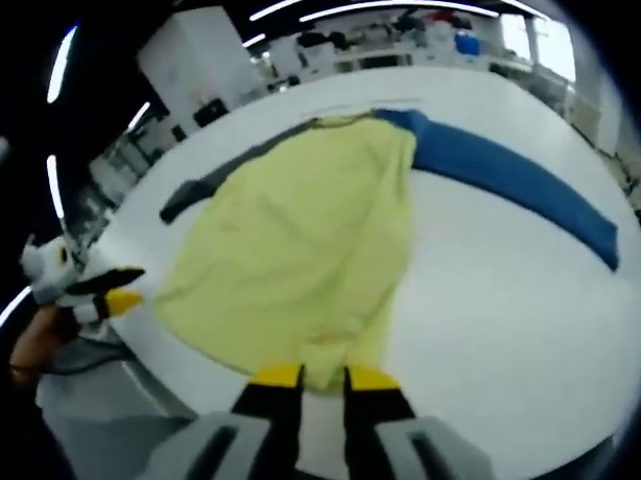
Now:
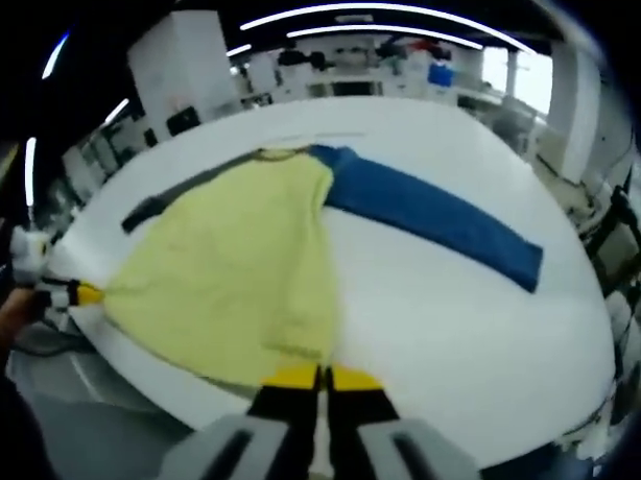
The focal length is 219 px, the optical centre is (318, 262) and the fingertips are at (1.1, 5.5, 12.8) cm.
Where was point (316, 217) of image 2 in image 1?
[402, 181]
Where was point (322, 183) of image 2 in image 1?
[405, 145]
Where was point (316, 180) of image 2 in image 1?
[396, 142]
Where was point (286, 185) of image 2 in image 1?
[359, 150]
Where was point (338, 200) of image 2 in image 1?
[424, 163]
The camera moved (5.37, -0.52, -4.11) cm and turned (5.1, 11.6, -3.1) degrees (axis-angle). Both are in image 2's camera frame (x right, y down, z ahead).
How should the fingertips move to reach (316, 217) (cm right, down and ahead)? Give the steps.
Match in image 1: (402, 181)
Lens distortion: too large to triangulate
Depth by eye: about 25.3 cm
Right of the camera = (x - centre x) * depth / focal length = (316 - 318) * 25.3 / 219 = -0.2 cm
Down from the camera = (y - centre y) * depth / focal length = (217 - 262) * 25.3 / 219 = -5.2 cm
From the fingertips = (right, down, depth) - fingertips = (-0.2, -5.2, 25.3) - (1.1, 5.5, 12.8) = (-1.3, -10.7, 12.5) cm
Between the fingers? no
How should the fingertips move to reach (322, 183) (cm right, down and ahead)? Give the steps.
Match in image 1: (405, 145)
Lens distortion: too large to triangulate
Depth by eye: about 29.0 cm
Right of the camera: about 0.5 cm
Down from the camera: about -11.0 cm
From the fingertips = (right, down, depth) - fingertips = (0.5, -11.0, 29.0) - (1.1, 5.5, 12.8) = (-0.6, -16.5, 16.2) cm
Between the fingers? no
